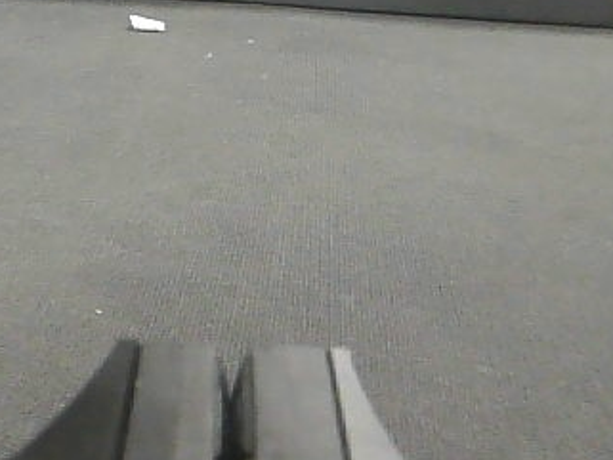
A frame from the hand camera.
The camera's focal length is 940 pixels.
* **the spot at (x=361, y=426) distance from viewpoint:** 100 millimeters
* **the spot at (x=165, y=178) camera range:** 547 millimeters
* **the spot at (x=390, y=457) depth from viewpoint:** 97 millimeters
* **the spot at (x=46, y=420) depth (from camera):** 332 millimeters
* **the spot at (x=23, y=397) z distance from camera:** 342 millimeters
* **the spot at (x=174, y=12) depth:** 946 millimeters
